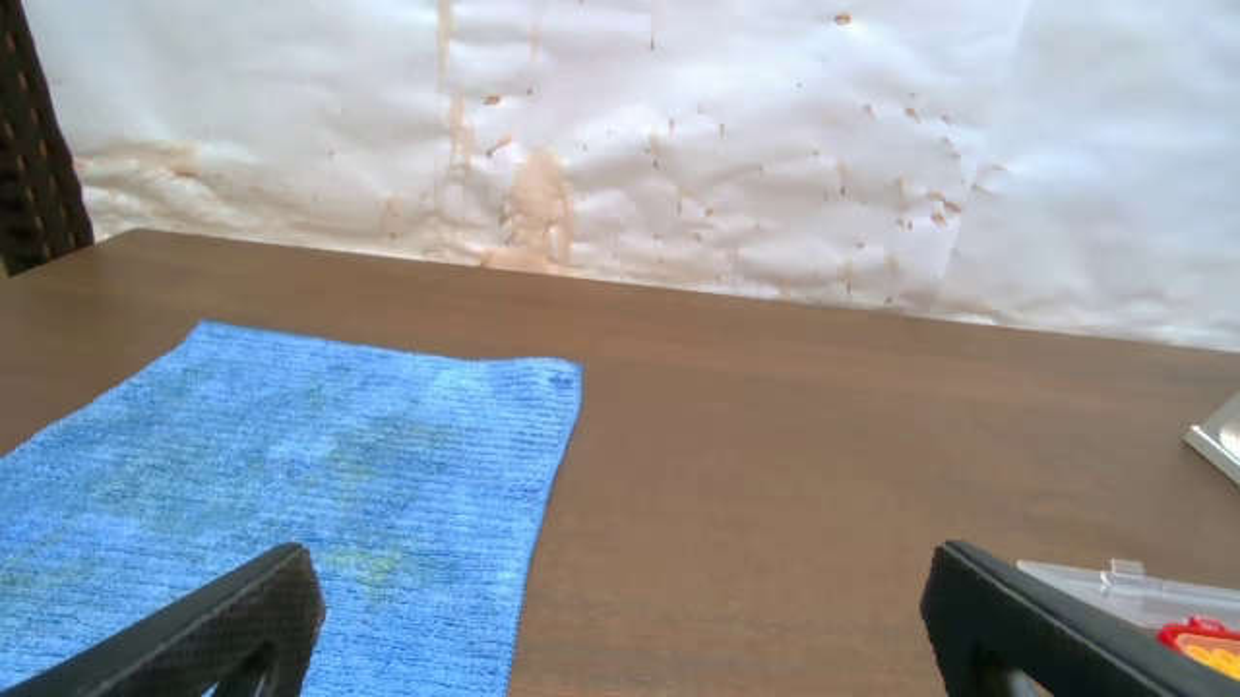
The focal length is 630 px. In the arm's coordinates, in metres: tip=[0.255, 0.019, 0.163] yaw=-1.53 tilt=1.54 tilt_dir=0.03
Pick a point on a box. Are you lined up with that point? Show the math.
Box: at (1163, 601)
Where the gripper would land if lowered straight down: below the picture
Error right in the picture: about 0.291 m
Error up in the picture: about 0.167 m
Picture right, in the arm's axes = (cos(yaw), sin(yaw)) = (cos(-1.53), sin(-1.53)) = (0.041, -0.999)
Picture up, in the arm's axes = (-sin(yaw), cos(yaw)) = (0.999, 0.041)
Move = error right * picture right + error up * picture up = 0.291 * (0.041, -0.999) + 0.167 * (0.999, 0.041) = (0.179, -0.284) m
Target = tip + move = (0.255, 0.019) + (0.179, -0.284) = (0.434, -0.265) m
Length of the move = sqrt(0.179^2 + (-0.284)^2) = 0.336 m
Lined up (within 0.02 m)? 0.336 >= 0.02, so no
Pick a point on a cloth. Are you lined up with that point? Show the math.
Cloth: at (291, 465)
Where the gripper would land if lowered straight down: below the picture
Error right in the picture: about -0.177 m
Error up in the picture: about 0.201 m
Picture right, in the arm's axes = (cos(yaw), sin(yaw)) = (cos(-1.53), sin(-1.53)) = (0.041, -0.999)
Picture up, in the arm's axes = (-sin(yaw), cos(yaw)) = (0.999, 0.041)
Move = error right * picture right + error up * picture up = -0.177 * (0.041, -0.999) + 0.201 * (0.999, 0.041) = (0.194, 0.185) m
Target = tip + move = (0.255, 0.019) + (0.194, 0.185) = (0.449, 0.204) m
Length of the move = sqrt(0.194^2 + 0.185^2) = 0.268 m
Lined up (within 0.02 m)? 0.268 >= 0.02, so no
